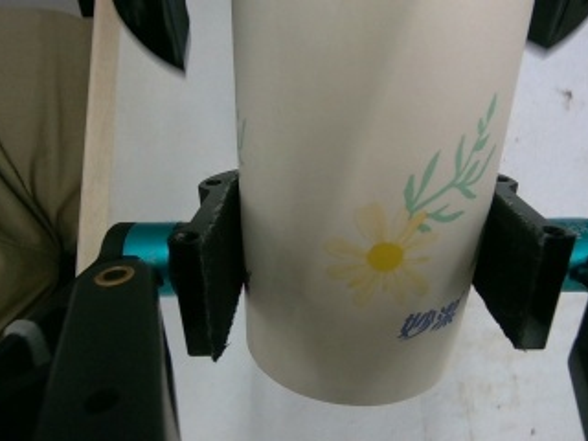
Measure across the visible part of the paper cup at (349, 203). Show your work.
Real size ≈ 4.6 cm
Edge pixels: (241, 203), (491, 203)
Size in the image = 491 − 241 = 250 px
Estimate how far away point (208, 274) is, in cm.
6.4
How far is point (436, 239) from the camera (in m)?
0.07
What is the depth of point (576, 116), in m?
0.24
